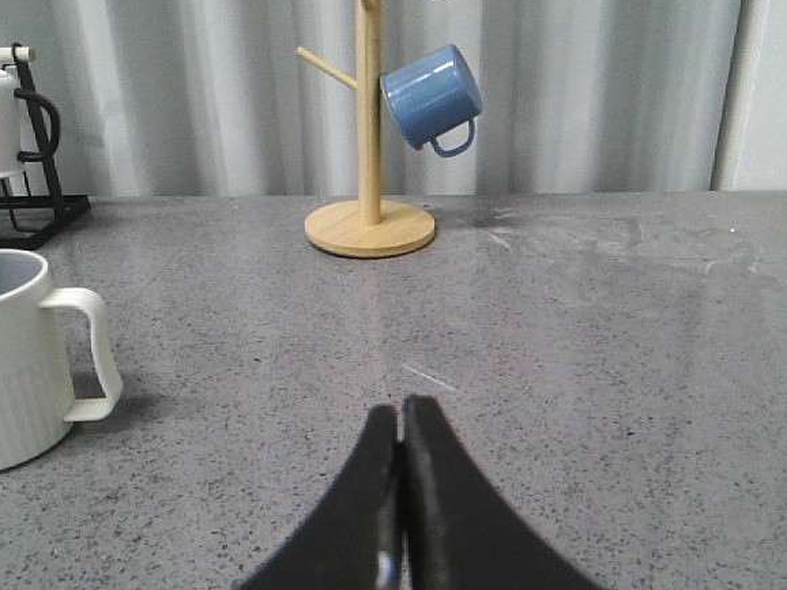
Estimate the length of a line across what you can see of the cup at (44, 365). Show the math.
Real size ≈ 10.3 cm
Endpoints: (44, 258), (44, 453)
Size in pixels = 453 - 258 = 195 px
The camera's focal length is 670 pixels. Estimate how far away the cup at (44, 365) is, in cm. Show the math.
Distance from the camera = focal length · real size / size in pixels = 670 · 10.3 / 195 = 35.4 cm
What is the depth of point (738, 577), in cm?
28.0
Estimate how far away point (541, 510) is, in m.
0.32
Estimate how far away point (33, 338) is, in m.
0.34
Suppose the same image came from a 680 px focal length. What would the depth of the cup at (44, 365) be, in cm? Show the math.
Distance from the camera = focal length · real size / size in pixels = 680 · 10.3 / 195 = 35.9 cm
